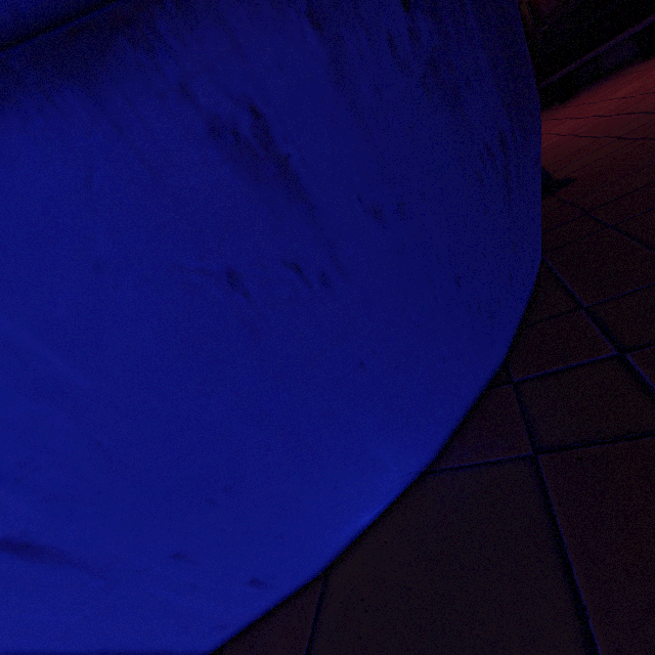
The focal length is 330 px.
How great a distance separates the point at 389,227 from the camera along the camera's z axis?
946 mm

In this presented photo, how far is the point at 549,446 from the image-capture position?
1273 millimetres

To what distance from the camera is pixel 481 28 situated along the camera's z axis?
1178 mm

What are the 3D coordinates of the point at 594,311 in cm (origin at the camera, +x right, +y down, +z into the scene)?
(140, -8, 173)

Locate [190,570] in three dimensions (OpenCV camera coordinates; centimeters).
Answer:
(-41, 74, 99)

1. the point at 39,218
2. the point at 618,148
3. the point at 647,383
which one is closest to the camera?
the point at 39,218

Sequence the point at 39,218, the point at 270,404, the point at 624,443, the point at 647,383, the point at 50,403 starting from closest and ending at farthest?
1. the point at 39,218
2. the point at 50,403
3. the point at 270,404
4. the point at 624,443
5. the point at 647,383

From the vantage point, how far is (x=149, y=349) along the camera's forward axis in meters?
0.73

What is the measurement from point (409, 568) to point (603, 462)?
0.77 m

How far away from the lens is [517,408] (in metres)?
1.50

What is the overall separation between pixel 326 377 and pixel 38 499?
0.72 metres

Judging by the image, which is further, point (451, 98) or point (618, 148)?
point (618, 148)

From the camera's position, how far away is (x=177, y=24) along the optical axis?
64 cm

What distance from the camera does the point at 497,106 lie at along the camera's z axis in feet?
4.09

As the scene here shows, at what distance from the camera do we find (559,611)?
2.92 ft

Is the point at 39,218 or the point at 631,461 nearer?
the point at 39,218

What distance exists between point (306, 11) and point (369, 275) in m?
0.63

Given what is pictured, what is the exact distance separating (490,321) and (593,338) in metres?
0.58

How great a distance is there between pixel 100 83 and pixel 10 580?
1.12m

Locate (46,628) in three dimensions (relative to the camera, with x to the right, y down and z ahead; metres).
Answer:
(-0.77, 0.82, 0.90)

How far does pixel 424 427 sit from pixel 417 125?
3.45ft

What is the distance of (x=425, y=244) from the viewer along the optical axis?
1037 mm

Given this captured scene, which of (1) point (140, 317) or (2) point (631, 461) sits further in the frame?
(2) point (631, 461)
